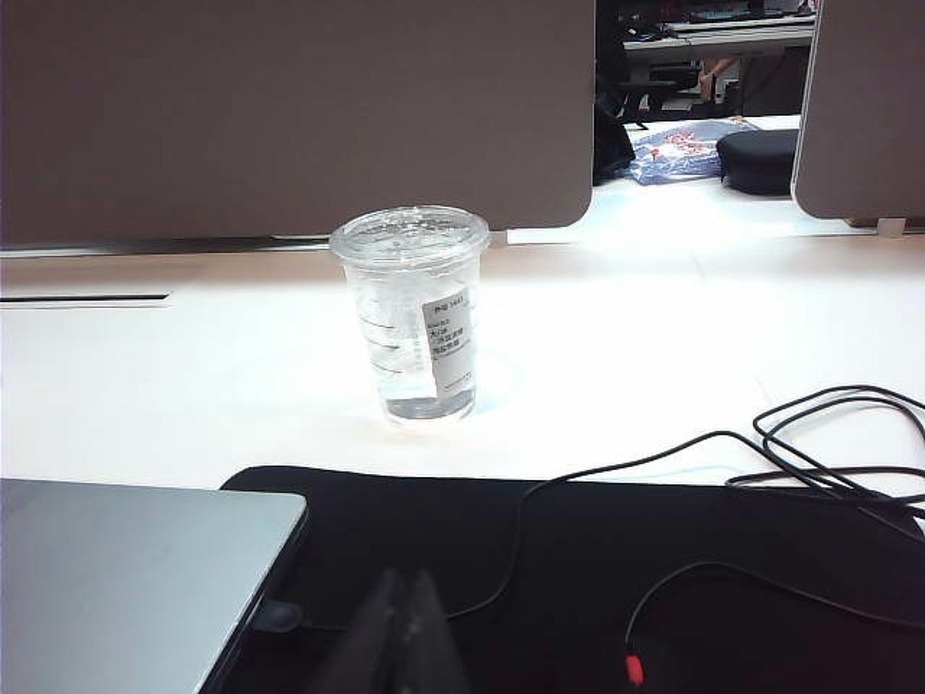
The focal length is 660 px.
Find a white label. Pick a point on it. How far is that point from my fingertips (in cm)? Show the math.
Where the fingertips would meet: at (409, 601), depth: about 9.6 cm
White label: at (448, 317), depth: about 38.5 cm
Forward = object depth - fingertip depth = 38.5 - 9.6 = 28.9 cm
Right of the fingertips: about -0.4 cm
Down from the fingertips: about -5.3 cm
Distance = sqrt(forward^2 + right^2 + down^2) = sqrt(28.9^2 + (-0.4)^2 + (-5.3)^2) = 29.4 cm
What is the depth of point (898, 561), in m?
0.295
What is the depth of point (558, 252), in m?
0.705
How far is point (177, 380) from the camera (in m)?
0.504
